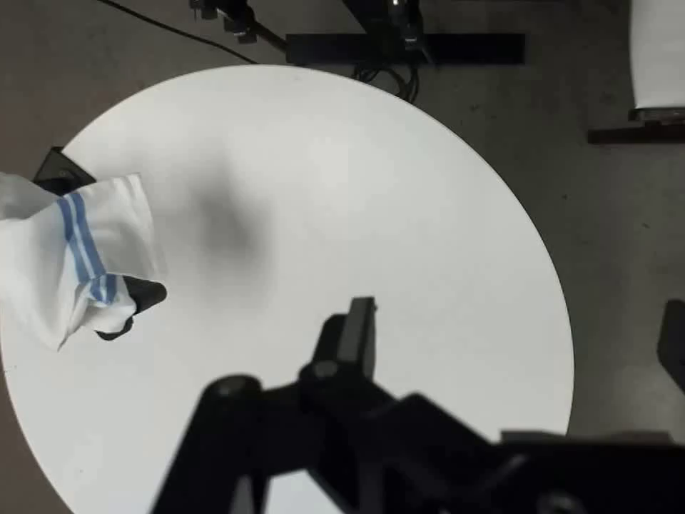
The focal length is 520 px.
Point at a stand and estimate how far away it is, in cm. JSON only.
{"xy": [146, 293], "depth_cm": 57.5}
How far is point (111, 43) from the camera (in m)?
1.54
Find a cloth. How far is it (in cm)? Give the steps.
Location: (32, 258)
Opposite edges: (62, 195), (62, 344)
Size in the image = 344 − 195 = 149 px
Real size ≈ 15.8 cm
Depth = focal length × real size ÷ size in the image = 520 × 15.8 ÷ 149 = 55.1 cm
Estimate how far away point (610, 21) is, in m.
1.30
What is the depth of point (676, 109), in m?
0.88
